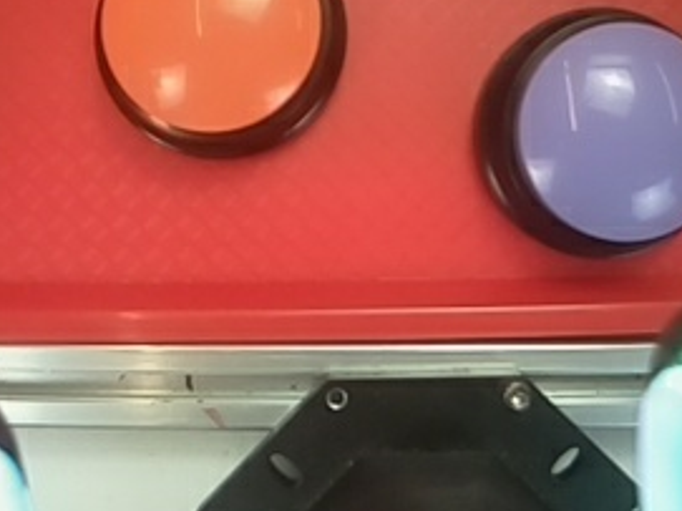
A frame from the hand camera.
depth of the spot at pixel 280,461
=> Roughly 30.1 cm.
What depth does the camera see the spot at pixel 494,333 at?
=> Somewhere near 30.5 cm.
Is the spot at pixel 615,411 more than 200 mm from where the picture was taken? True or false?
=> True
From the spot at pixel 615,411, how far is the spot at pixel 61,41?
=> About 24.9 cm.
